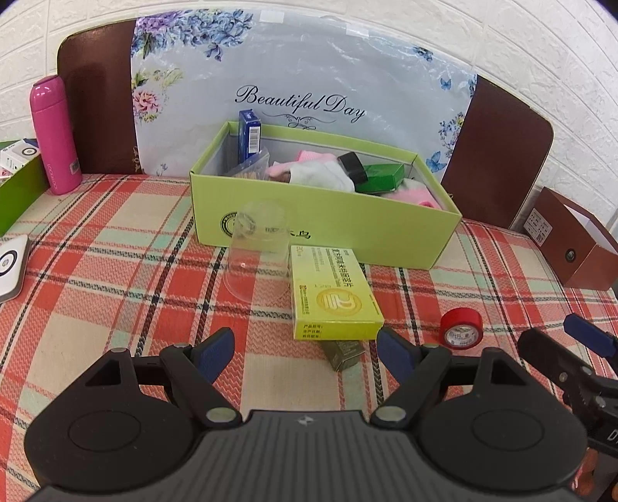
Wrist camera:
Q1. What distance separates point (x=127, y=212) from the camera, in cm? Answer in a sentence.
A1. As far as I can tell, point (x=127, y=212) is 32.0 centimetres from the camera.

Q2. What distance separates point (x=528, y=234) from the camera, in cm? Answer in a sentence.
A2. As far as I can tell, point (x=528, y=234) is 47.3 centimetres from the camera.

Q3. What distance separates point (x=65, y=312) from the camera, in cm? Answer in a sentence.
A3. As far as I can tell, point (x=65, y=312) is 20.7 centimetres from the camera.

